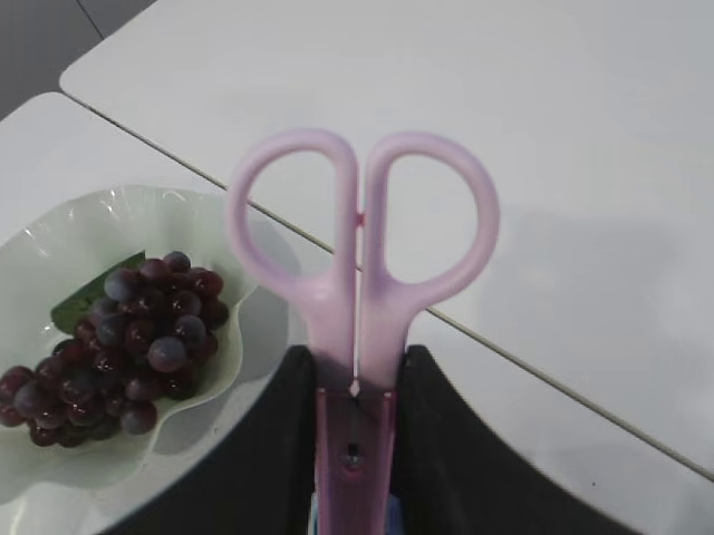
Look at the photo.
Input: depth of the spot at pixel x=305, y=484
Give it in centimeters.
Output: 9.4
Input: What's the spatial distance between the spot at pixel x=19, y=333 and the spot at pixel x=9, y=191 in centimeters?
Output: 19.6
Input: Please tell me the depth of the spot at pixel x=379, y=400 as seen from the camera. Give it in centimeters.
Output: 11.4
Input: Please tell me the depth of the spot at pixel x=464, y=143 as seen from the camera. Give it in centimeters.
Output: 45.0
Input: What's the range from the camera to the spot at pixel x=510, y=361 in centimeters?
Output: 33.9
Input: What depth does the camera see the spot at pixel x=9, y=191 at in centimeters?
Output: 53.3
